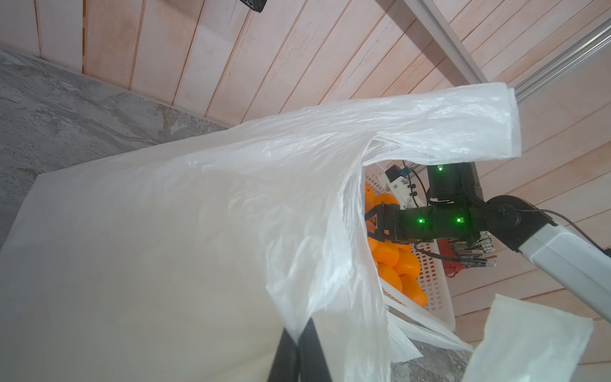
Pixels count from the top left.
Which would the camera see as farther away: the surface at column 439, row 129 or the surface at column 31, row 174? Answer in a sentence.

From the camera's viewpoint, the farther of the surface at column 439, row 129 and the surface at column 31, row 174 is the surface at column 31, row 174.

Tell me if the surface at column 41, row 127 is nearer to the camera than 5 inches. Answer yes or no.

no

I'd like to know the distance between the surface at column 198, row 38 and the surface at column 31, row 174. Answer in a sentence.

The estimated distance from the surface at column 31, row 174 to the surface at column 198, row 38 is 11.3 inches.

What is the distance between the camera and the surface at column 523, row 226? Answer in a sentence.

From where the picture was taken, the surface at column 523, row 226 is about 12.6 inches away.

